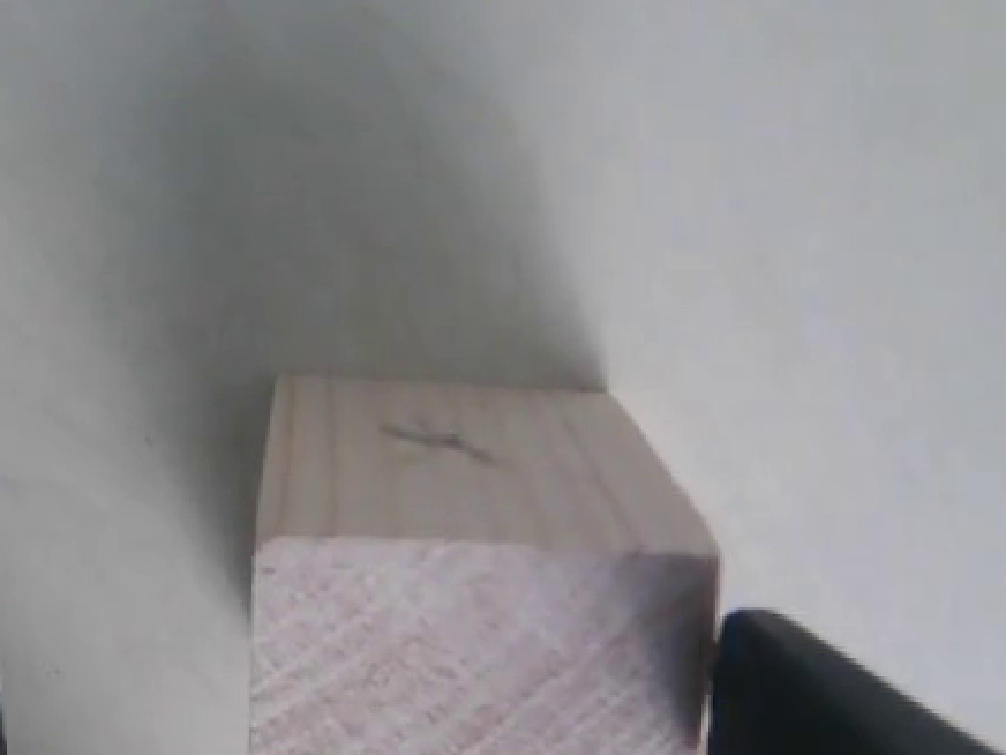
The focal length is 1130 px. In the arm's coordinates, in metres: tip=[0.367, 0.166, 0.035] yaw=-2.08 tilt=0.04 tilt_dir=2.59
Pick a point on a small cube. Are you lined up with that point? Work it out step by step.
Small cube: pixel (478, 666)
Going straight down, the gripper lands at: (350, 699)
Gap right in the picture ≈ 0.014 m
Gap up in the picture ≈ 0.004 m
Picture right, in the arm's axes = (cos(yaw), sin(yaw)) = (cos(-2.08), sin(-2.08)) = (-0.487, -0.873)
Picture up, in the arm's axes = (-sin(yaw), cos(yaw)) = (0.873, -0.487)
Move = gap right * picture right + gap up * picture up = 0.014 * (-0.487, -0.873) + 0.004 * (0.873, -0.487) = (-0.003, -0.014) m
Goal = tip + move = (0.367, 0.166) + (-0.003, -0.014) = (0.364, 0.152) m
Distance to move = sqrt((-0.003)^2 + (-0.014)^2) = 0.014 m
Lined up (within 0.02 m)? 0.014 < 0.02, so yes
